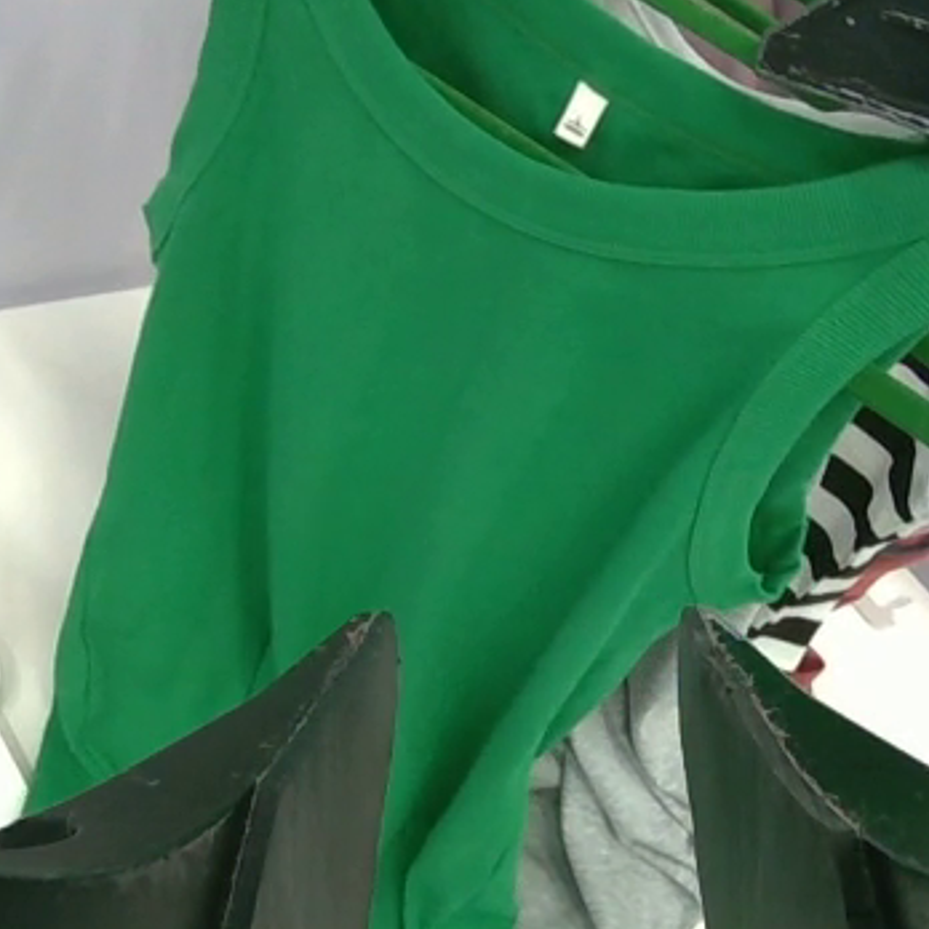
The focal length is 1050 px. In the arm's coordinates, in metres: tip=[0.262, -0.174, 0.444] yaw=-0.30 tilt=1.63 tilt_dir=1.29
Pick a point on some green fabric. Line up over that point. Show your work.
Green fabric: pixel (503, 401)
Spot straight below the gripper: below the picture
Error right in the picture ≈ 0.030 m
Error up in the picture ≈ 0.181 m
Picture right, in the arm's axes = (cos(yaw), sin(yaw)) = (cos(-0.30), sin(-0.30)) = (0.955, -0.296)
Picture up, in the arm's axes = (-sin(yaw), cos(yaw)) = (0.296, 0.955)
Move = error right × picture right + error up × picture up = 0.030 × (0.955, -0.296) + 0.181 × (0.296, 0.955) = (0.082, 0.164) m
Goal = tip + move = (0.262, -0.174) + (0.082, 0.164) = (0.344, -0.010) m
Distance to move = √(0.082² + 0.164²) = 0.183 m
Lined up before moving (within 0.02 m)? 0.183 ≥ 0.02, so no
